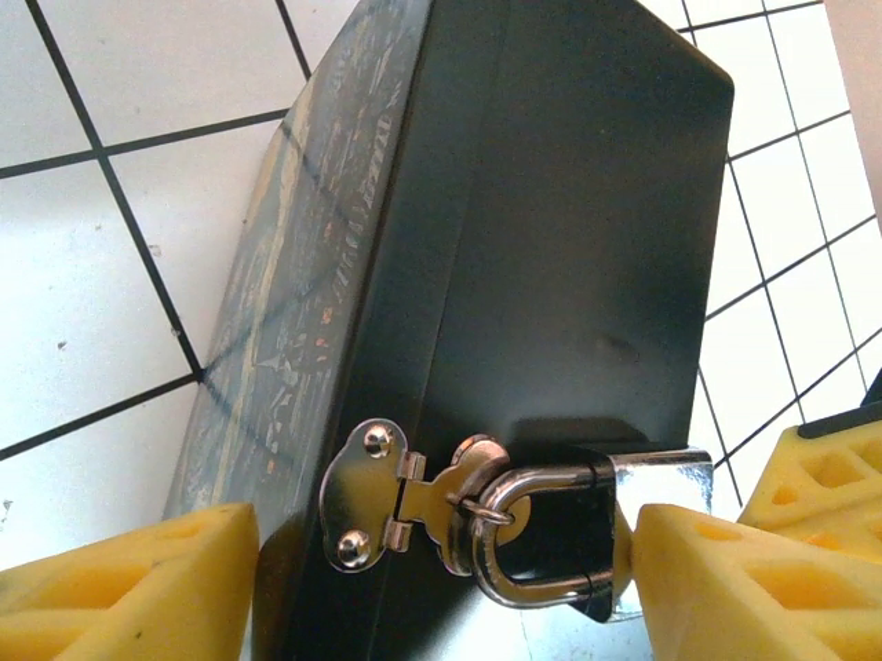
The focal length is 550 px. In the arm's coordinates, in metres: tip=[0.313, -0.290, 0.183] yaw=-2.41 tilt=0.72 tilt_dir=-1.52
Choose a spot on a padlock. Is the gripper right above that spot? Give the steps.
Padlock: pixel (659, 485)
Where the gripper would land: (434, 525)
Offset right in the picture ≈ 0.047 m
Offset up in the picture ≈ 0.005 m
Picture right, in the arm's axes = (cos(yaw), sin(yaw)) = (cos(-2.41), sin(-2.41)) = (-0.744, -0.668)
Picture up, in the arm's axes = (-sin(yaw), cos(yaw)) = (0.668, -0.744)
Move = offset right × picture right + offset up × picture up = 0.047 × (-0.744, -0.668) + 0.005 × (0.668, -0.744) = (-0.032, -0.035) m
Goal = tip + move = (0.313, -0.290) + (-0.032, -0.035) = (0.281, -0.325) m
Distance to move = √((-0.032)² + (-0.035)²) = 0.047 m
Lined up (within 0.02 m)? 0.047 ≥ 0.02, so no
